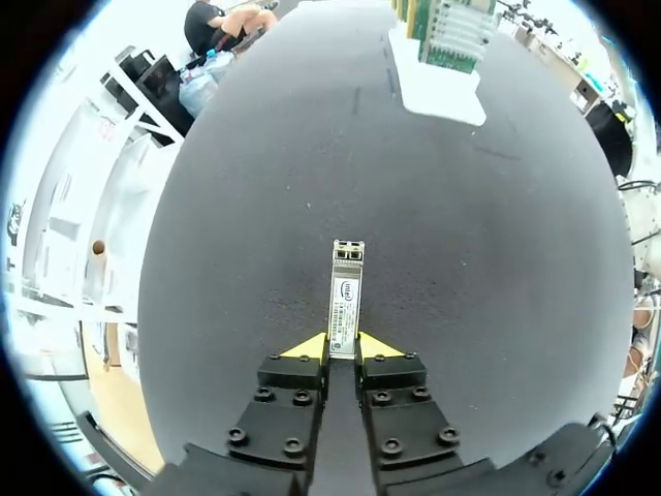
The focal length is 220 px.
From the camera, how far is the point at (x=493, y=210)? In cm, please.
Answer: 12.7
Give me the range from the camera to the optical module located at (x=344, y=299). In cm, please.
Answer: 10.2
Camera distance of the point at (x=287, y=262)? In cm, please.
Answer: 13.1
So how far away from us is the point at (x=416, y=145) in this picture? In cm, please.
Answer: 14.3
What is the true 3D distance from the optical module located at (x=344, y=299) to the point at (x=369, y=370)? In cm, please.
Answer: 3.8
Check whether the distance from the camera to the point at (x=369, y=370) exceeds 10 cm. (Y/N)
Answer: N
